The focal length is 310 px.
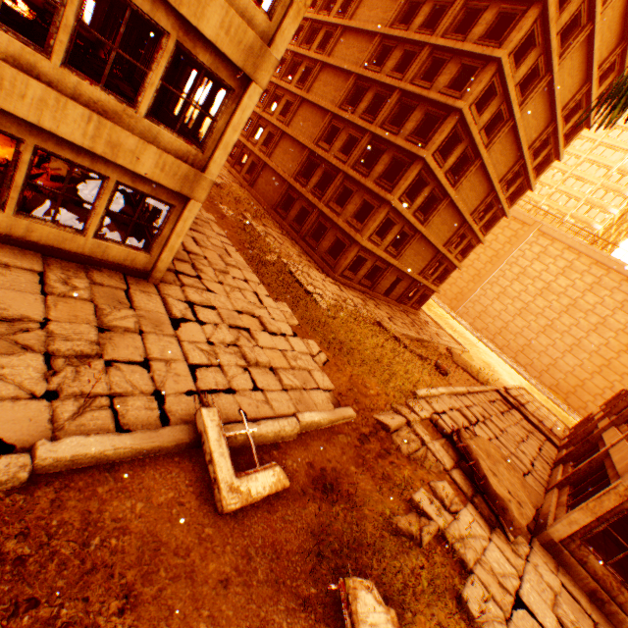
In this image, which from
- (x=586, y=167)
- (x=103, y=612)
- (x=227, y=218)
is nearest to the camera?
(x=103, y=612)

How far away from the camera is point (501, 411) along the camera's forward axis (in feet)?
63.4

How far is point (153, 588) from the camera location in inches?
150

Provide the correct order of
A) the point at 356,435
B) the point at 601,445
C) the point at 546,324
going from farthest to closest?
1. the point at 546,324
2. the point at 601,445
3. the point at 356,435

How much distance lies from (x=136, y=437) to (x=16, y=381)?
1.89 meters

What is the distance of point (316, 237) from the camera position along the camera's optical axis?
30.7 m

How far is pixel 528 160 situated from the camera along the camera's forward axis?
25016 millimetres

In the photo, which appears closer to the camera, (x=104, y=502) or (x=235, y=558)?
(x=104, y=502)

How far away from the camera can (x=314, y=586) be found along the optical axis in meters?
5.11

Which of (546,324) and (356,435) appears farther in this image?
(546,324)

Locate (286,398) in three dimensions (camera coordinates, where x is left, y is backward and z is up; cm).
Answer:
(74, -831, -225)

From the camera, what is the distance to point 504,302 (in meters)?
50.2

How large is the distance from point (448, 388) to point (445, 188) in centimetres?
1420

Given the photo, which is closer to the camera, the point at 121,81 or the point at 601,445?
the point at 121,81

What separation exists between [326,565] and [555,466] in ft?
54.7

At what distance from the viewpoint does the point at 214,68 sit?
257 inches

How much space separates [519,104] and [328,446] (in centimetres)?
2490

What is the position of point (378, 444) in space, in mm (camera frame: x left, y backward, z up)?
(-1874, -9156, -3820)

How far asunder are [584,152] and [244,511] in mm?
75497

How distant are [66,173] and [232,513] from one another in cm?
955

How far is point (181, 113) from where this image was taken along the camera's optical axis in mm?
9336

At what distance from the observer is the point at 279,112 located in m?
29.8

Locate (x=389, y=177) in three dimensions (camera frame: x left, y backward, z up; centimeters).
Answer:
(-636, -2659, 1159)
